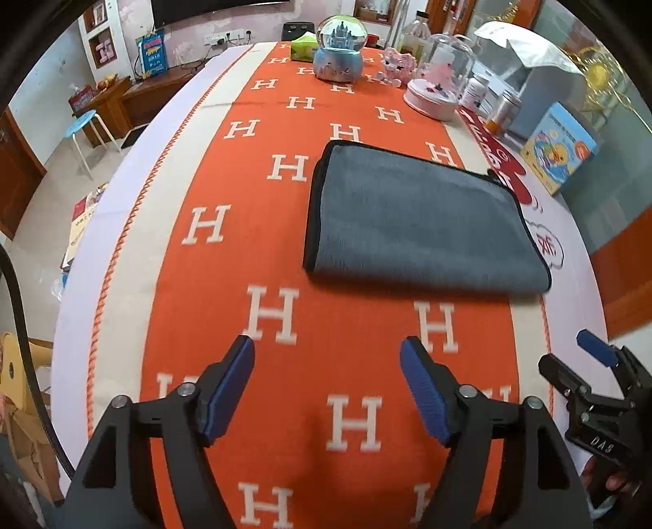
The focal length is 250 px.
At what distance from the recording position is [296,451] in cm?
16.2

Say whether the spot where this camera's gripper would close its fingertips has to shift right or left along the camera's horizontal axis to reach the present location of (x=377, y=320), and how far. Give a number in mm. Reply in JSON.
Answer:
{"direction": "right", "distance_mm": 46}

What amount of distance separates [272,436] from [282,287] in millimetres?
128

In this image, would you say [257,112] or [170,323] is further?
[257,112]

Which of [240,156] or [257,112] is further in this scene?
[257,112]

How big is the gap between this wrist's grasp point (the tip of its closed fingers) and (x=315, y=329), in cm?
7.6

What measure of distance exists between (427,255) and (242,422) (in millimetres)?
215

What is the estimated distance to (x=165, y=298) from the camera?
0.662 feet

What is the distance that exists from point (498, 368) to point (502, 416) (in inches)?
7.28

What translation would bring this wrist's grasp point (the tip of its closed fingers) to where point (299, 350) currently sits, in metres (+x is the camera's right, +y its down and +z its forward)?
(-0.020, 0.026, 0.066)

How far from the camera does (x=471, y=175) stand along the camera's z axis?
0.972 ft

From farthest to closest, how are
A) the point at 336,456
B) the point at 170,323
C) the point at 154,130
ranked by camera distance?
the point at 154,130 → the point at 170,323 → the point at 336,456

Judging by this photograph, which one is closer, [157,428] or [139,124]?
[157,428]

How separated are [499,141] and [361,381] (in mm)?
558

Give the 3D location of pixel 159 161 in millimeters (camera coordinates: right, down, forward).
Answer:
(-235, -163, 274)

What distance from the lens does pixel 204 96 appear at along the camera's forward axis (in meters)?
0.354

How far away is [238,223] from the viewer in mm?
241

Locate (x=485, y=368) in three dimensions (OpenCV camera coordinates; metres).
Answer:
(0.160, 0.092, 0.200)

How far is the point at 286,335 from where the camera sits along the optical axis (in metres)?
0.201

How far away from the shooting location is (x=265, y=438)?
0.165 metres

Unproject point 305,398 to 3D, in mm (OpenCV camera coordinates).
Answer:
(-15, 97, 182)

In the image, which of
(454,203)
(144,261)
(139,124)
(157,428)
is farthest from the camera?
(139,124)

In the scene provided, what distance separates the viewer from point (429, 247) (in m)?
0.225

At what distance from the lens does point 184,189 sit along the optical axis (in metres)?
0.255

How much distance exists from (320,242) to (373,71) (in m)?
0.548

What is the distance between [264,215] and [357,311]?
0.134 metres

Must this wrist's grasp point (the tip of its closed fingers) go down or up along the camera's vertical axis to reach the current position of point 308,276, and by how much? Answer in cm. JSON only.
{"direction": "up", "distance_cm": 3.4}
